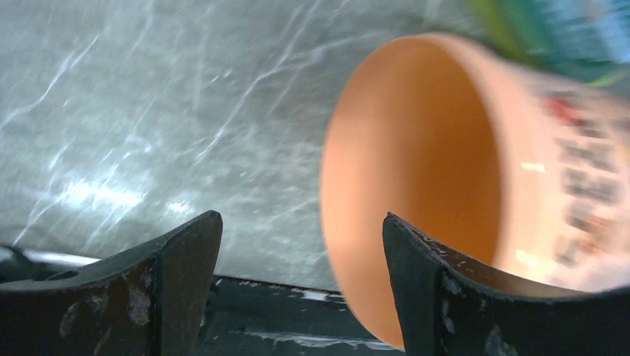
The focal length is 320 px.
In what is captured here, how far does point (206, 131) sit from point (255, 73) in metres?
0.076

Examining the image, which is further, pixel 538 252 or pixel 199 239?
pixel 538 252

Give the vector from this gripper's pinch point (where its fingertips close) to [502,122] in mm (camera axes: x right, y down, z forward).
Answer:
(104, -47, 16)

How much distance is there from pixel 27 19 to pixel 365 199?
332mm

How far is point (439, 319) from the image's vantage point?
0.081 meters

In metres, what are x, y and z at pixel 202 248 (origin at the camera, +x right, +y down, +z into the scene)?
(-0.043, 0.027, 0.123)

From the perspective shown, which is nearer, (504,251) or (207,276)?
(207,276)

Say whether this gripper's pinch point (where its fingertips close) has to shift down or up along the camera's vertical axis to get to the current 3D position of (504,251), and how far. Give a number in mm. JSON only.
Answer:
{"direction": "down", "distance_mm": 20}

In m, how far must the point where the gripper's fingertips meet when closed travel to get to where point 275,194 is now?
0.210

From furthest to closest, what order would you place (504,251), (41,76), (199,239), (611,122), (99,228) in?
1. (99,228)
2. (41,76)
3. (611,122)
4. (504,251)
5. (199,239)

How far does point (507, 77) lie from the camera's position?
0.599ft

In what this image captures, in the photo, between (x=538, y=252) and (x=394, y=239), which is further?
(x=538, y=252)

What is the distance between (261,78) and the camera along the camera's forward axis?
0.323m

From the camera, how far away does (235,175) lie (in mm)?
337

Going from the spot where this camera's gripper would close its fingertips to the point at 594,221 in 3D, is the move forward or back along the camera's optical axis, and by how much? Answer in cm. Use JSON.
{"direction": "forward", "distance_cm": 3.1}

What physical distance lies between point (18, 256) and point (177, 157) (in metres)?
0.165

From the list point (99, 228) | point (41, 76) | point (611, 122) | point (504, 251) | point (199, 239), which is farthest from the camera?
point (99, 228)

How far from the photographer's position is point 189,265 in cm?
11.1

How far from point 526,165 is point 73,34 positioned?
349 millimetres

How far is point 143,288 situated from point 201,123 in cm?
25.7

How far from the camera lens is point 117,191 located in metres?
0.306

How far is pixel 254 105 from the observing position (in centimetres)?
32.7

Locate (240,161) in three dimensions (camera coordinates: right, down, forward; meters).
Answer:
(-0.077, -0.020, 0.336)

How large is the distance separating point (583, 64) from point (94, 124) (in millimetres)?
495

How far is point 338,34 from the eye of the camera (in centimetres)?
33.6

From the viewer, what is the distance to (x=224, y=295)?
36.5cm

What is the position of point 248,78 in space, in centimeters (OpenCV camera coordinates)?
(-6.5, -10.2, 31.9)
